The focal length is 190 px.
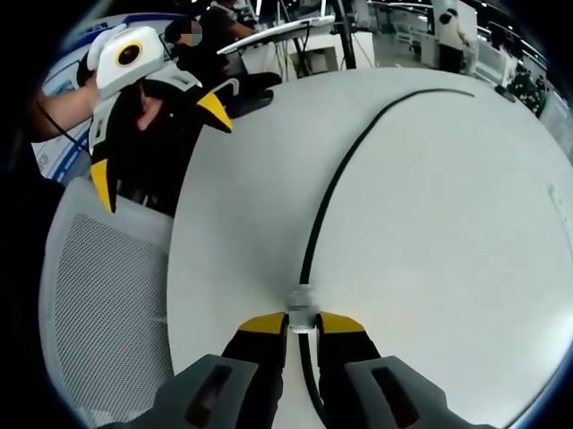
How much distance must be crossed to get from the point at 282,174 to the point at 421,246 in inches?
5.87

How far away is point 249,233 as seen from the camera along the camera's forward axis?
16.8 centimetres

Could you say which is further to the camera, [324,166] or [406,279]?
[324,166]

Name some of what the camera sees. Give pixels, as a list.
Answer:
- cable gland [301,304]

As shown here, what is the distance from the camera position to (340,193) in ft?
0.542

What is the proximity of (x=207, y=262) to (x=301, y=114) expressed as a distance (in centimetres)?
23.6

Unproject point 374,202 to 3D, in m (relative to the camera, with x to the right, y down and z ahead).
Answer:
(0.068, -0.017, 0.153)

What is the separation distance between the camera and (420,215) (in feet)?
0.444

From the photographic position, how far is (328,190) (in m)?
0.163

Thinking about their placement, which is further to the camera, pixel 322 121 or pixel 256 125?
pixel 256 125

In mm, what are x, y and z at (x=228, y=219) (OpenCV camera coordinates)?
(-67, -3, 183)

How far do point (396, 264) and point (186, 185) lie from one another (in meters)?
0.271

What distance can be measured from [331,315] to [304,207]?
9.7 cm

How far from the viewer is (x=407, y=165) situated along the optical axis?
16.2 centimetres

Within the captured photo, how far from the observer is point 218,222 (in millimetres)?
184

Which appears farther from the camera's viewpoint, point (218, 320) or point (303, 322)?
point (218, 320)

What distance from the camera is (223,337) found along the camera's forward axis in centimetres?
12.5

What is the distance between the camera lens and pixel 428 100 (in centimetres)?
21.6
